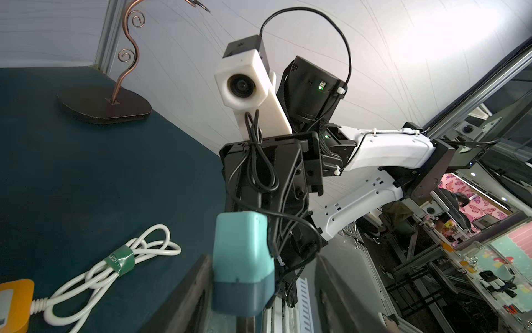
Q1. Which gripper-frame move puts the fingers right at the teal charger block located at (242, 260) (cm)? Use signs: + is right and up and forward.
A1. [-1.0, 1.0, -0.4]

